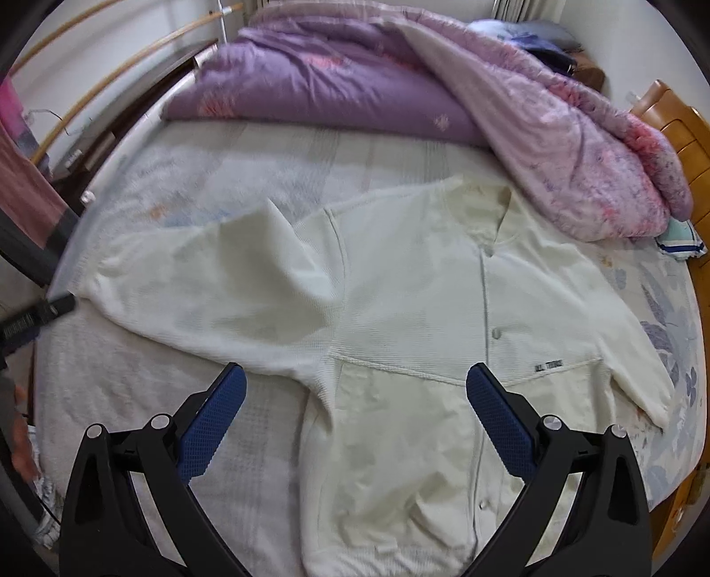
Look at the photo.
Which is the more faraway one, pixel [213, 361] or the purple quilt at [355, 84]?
It would be the purple quilt at [355, 84].
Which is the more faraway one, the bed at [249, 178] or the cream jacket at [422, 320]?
It would be the bed.
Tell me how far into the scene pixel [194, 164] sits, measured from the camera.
I'd say 42.5 cm.
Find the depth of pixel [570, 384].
The camera is 31.5 cm from pixel [570, 384].
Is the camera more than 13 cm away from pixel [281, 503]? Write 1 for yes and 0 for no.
1
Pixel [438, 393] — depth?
The depth is 30.8 cm.
